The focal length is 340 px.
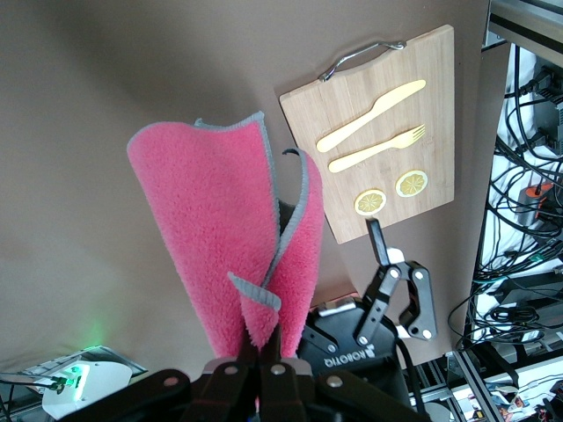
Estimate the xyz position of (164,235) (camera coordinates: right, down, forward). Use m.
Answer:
(-0.059, 0.010, 0.168)

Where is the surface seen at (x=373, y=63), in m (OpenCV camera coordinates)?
(0.118, -0.201, 0.450)

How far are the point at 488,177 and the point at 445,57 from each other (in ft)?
0.936

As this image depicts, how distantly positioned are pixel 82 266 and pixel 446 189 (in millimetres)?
689

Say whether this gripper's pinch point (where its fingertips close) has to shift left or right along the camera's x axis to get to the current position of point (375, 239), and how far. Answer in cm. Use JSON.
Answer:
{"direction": "right", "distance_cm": 9.7}

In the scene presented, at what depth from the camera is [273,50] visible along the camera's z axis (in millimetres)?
420

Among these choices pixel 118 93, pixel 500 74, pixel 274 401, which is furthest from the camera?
pixel 500 74

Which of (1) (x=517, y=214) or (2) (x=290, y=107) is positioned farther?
(1) (x=517, y=214)

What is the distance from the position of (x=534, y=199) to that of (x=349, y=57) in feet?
1.768

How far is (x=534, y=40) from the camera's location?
1.267 ft

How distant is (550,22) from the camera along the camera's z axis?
36.5cm

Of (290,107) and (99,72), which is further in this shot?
(290,107)

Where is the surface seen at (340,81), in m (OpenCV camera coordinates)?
(0.076, -0.179, 0.456)

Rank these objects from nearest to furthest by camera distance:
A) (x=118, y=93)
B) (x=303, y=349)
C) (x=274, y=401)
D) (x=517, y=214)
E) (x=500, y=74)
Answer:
(x=274, y=401) < (x=303, y=349) < (x=118, y=93) < (x=500, y=74) < (x=517, y=214)

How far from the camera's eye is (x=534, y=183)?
67.7 cm

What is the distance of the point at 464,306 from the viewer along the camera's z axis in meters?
1.009

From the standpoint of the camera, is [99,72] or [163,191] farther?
[99,72]

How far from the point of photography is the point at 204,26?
38.9 centimetres

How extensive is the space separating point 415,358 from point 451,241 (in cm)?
66.1

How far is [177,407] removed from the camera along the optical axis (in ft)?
0.349

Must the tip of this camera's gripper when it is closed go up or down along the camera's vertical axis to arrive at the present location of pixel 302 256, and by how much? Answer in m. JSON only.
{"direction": "up", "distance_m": 0.042}

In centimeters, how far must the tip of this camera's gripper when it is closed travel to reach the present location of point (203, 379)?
4.9

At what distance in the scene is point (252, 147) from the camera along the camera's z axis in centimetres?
20.3

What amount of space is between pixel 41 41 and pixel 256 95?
0.246 metres

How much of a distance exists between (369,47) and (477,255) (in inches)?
25.06

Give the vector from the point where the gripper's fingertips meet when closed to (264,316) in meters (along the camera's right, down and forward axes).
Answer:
(0.002, -0.019, -0.021)

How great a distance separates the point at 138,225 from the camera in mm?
572
